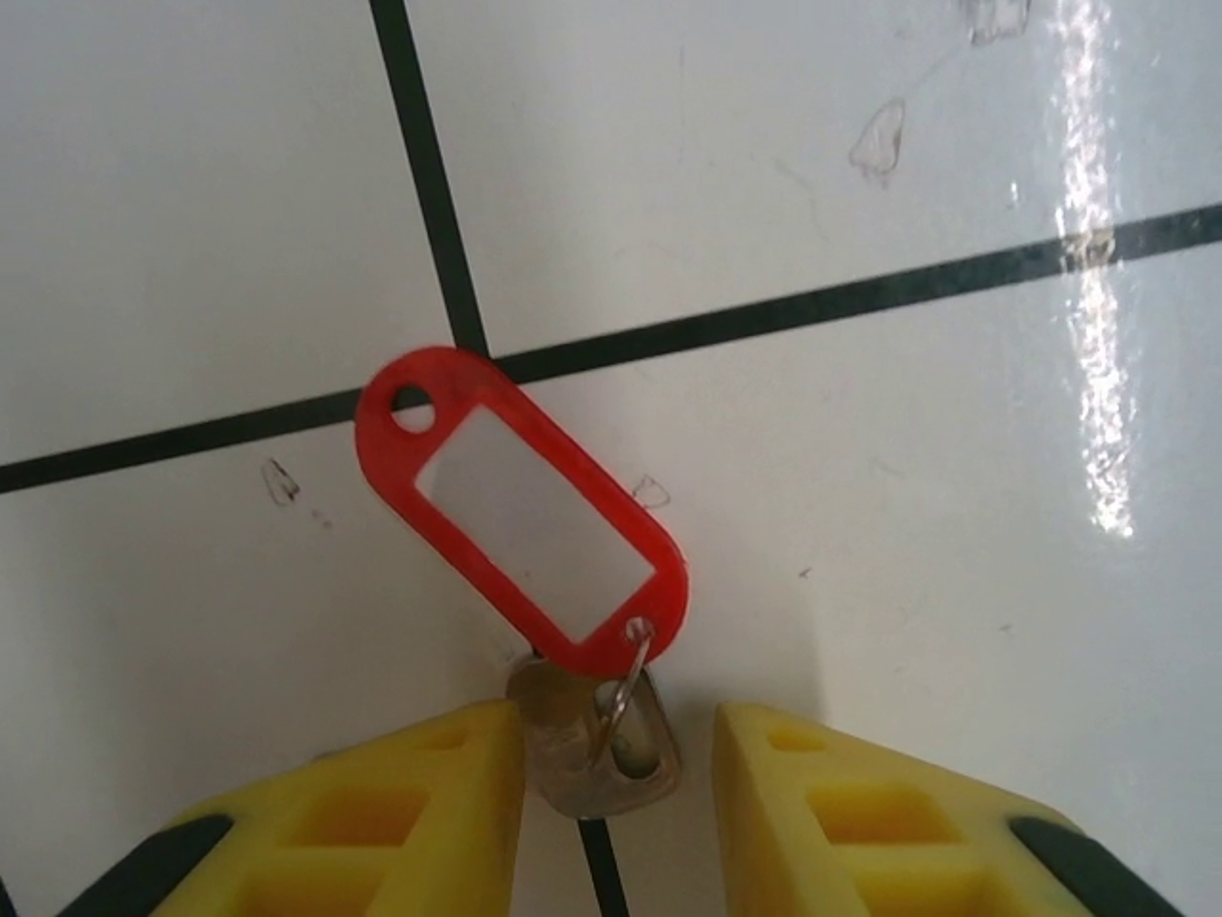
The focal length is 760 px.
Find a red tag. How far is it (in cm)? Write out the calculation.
Location: (520, 512)
Opposite edges: (379, 372), (663, 650)
Span in the image = √((663 - 379)² + (650 - 372)²) = 397 px
Real span ≈ 5.0 cm
Depth = focal length × real span / span in the image = 760 × 5.0 / 397 = 9.6 cm
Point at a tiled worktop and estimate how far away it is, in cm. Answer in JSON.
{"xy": [898, 172], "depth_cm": 8.1}
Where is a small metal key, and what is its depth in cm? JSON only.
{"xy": [573, 736], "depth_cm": 10.0}
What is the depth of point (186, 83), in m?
0.09
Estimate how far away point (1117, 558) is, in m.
0.09
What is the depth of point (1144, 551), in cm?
8.7
